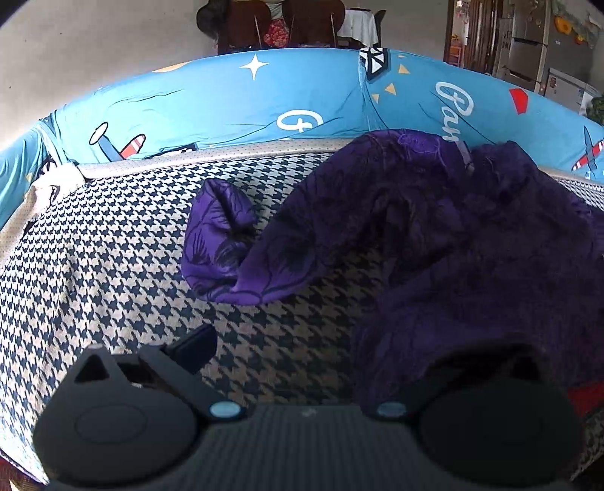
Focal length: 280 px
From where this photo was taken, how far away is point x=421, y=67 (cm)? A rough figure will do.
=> 38 centimetres
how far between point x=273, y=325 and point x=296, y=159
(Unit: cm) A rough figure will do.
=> 28 centimetres
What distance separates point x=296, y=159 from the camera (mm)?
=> 425 millimetres
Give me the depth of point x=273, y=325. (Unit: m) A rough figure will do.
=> 0.24 metres
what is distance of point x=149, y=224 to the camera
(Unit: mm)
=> 333 millimetres
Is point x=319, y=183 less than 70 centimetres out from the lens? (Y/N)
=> Y
